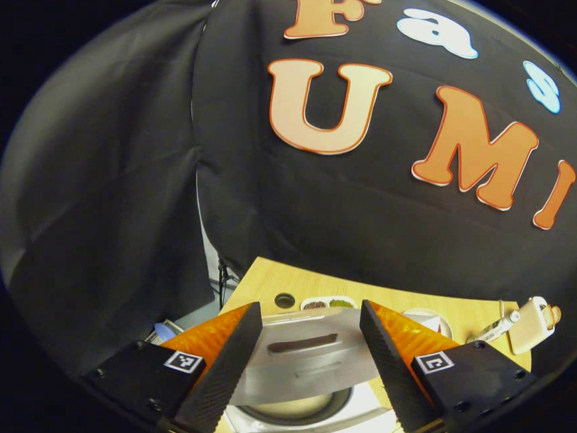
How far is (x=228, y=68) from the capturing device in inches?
19.11

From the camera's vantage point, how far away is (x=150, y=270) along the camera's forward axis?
1.961 feet

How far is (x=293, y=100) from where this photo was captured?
0.465 metres

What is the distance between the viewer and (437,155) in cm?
38.0

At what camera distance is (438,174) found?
404mm

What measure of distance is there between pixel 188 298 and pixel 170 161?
69.8 cm

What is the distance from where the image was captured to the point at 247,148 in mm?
634

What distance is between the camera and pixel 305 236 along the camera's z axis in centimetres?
67.8

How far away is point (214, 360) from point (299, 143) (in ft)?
1.785

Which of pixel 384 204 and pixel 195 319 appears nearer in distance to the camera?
pixel 384 204

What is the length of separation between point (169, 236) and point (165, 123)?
0.434m

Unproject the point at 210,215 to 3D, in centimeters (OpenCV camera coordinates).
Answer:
(-32.2, -0.5, 83.6)

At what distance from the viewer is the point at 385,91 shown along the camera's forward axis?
358 millimetres

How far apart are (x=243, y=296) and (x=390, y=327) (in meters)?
0.506

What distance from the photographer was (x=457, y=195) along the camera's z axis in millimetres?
405

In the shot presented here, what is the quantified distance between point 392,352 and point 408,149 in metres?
0.478

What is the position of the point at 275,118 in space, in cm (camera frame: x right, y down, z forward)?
(-4.2, -29.8, 51.4)

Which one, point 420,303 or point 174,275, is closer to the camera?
point 420,303

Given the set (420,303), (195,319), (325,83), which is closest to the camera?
(325,83)

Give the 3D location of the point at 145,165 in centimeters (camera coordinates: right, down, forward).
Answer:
(-41.7, -16.4, 49.3)

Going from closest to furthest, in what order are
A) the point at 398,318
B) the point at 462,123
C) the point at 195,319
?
the point at 398,318 < the point at 462,123 < the point at 195,319

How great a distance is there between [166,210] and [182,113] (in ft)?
1.191
